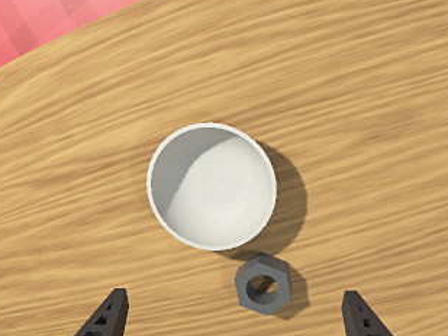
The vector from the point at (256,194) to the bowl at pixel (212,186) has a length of 3.2 centimetres.
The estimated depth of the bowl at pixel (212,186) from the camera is 35.8 centimetres.
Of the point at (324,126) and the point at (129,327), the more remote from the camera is the point at (129,327).
